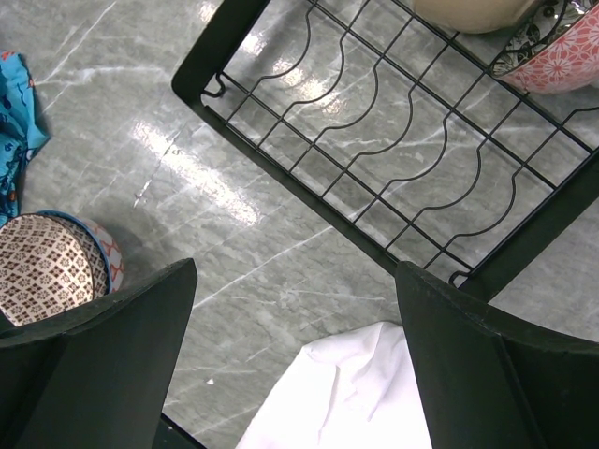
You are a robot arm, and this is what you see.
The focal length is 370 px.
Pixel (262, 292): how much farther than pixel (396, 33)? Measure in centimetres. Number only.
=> 6
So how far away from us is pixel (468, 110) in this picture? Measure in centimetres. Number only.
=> 31
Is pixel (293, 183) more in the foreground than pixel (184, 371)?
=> Yes
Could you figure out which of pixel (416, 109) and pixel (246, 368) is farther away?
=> pixel (246, 368)
